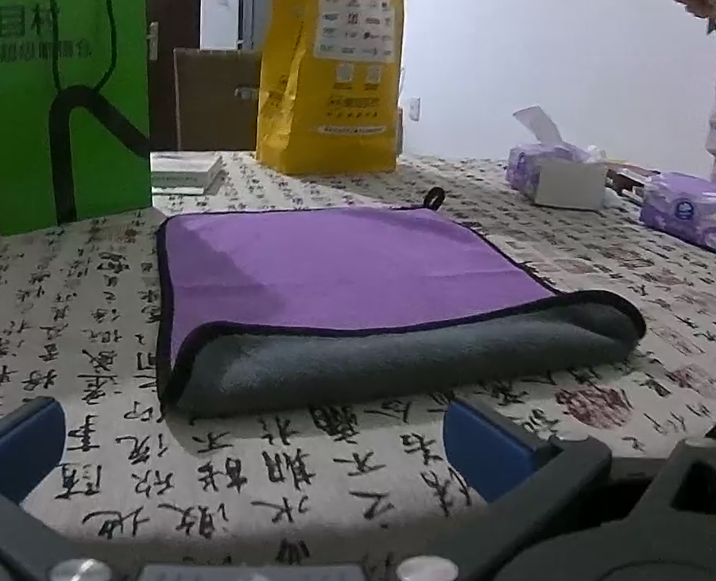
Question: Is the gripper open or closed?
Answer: It is open.

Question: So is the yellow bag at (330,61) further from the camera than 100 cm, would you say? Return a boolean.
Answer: False

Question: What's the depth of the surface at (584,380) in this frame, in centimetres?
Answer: 33.4 cm.

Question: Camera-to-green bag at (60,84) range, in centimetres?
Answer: 47.8 cm.

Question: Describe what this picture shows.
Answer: A purple and grey cloth with black edging lies partly folded on a covered table in front of a gripper, with a green bag, a yellow bag and tissue packs behind it.

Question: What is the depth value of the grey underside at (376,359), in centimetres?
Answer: 30.2 cm.

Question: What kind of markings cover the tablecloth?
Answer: Black Chinese-style calligraphy characters

